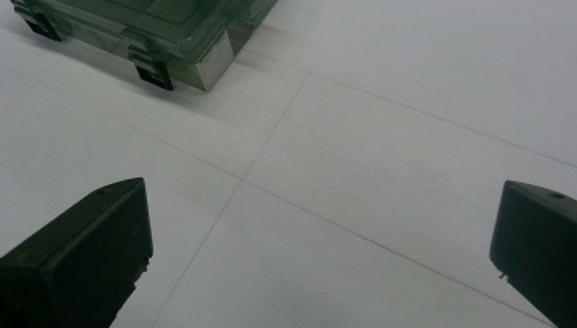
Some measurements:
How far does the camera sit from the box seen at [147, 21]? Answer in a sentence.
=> The estimated depth of the box seen at [147, 21] from the camera is 21.6 cm.
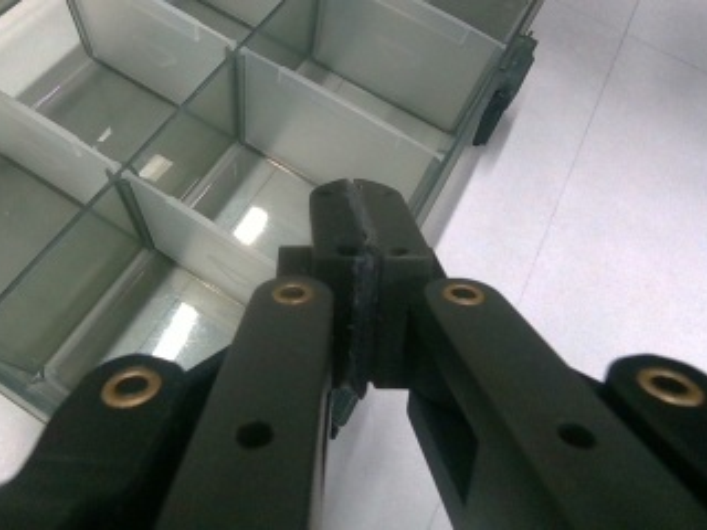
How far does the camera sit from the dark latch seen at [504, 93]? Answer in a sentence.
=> The estimated depth of the dark latch seen at [504, 93] from the camera is 15.9 cm.
